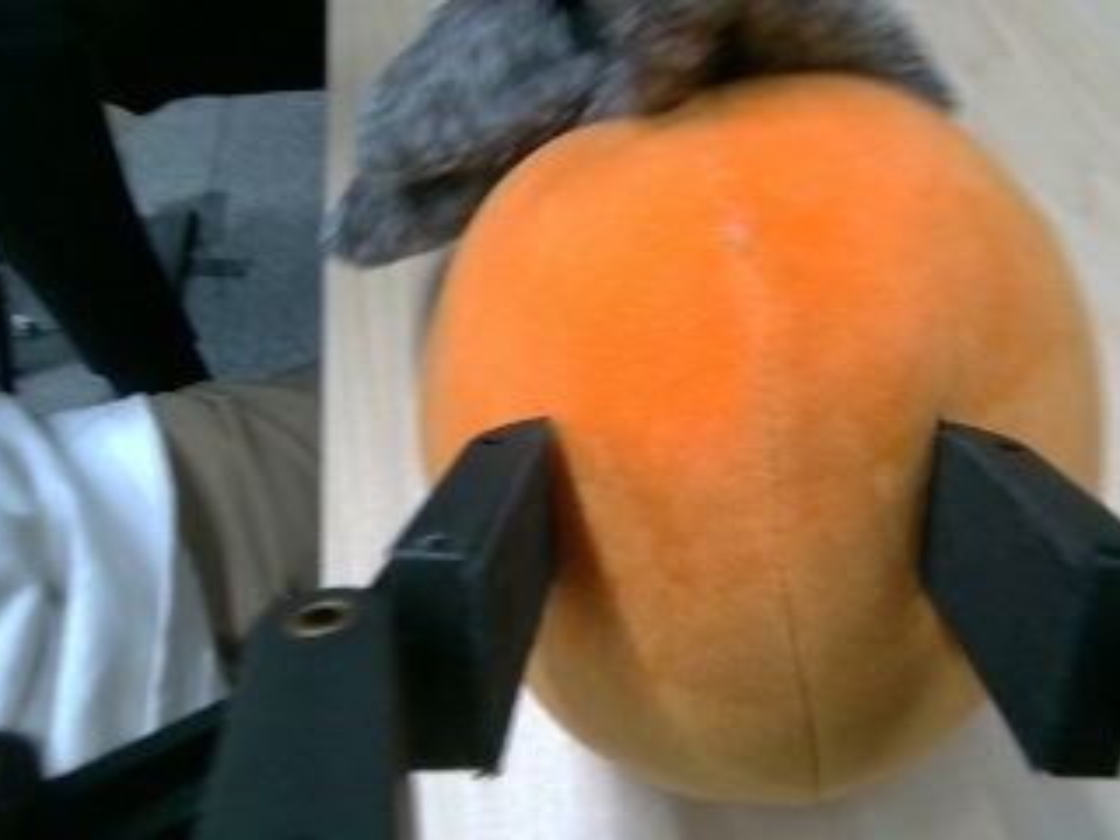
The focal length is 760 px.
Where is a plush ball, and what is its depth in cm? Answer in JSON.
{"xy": [761, 285], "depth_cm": 9.1}
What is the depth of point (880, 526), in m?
0.089
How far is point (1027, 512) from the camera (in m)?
0.073
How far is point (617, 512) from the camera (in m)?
0.091
